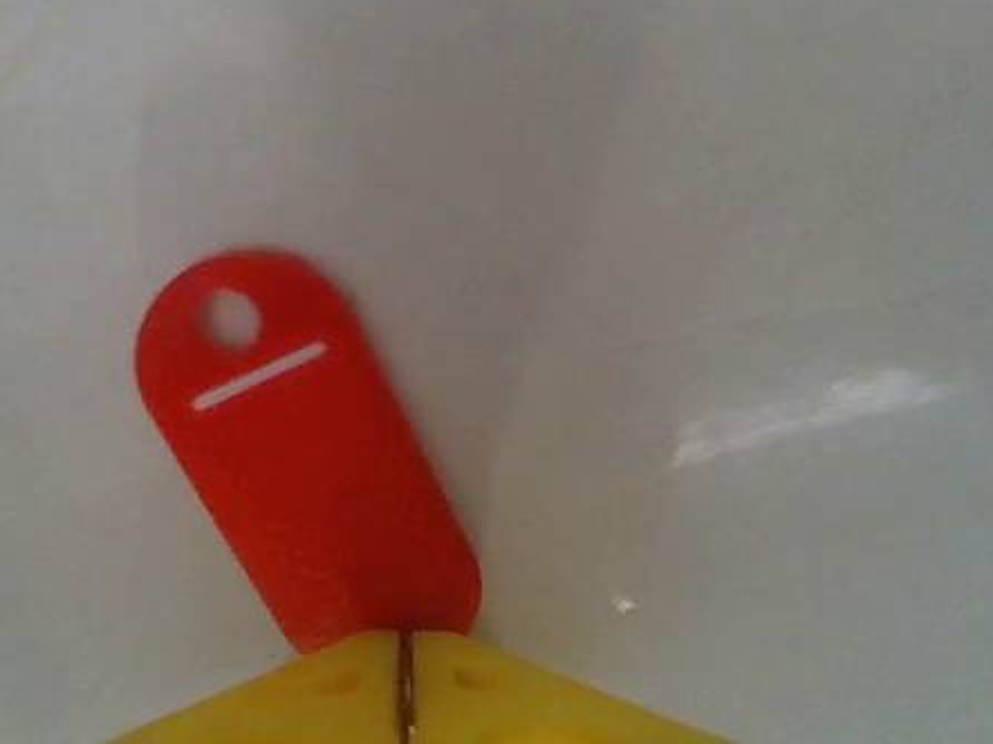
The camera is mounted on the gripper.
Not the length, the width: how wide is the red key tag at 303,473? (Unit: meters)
0.022 m
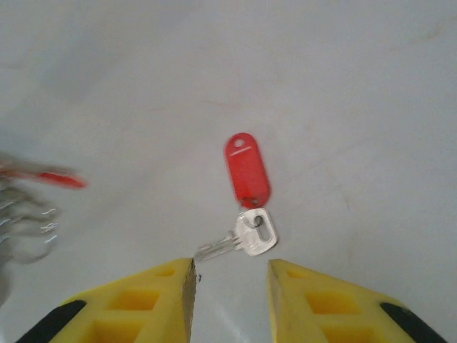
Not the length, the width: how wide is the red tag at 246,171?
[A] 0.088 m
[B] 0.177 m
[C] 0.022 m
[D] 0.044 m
C
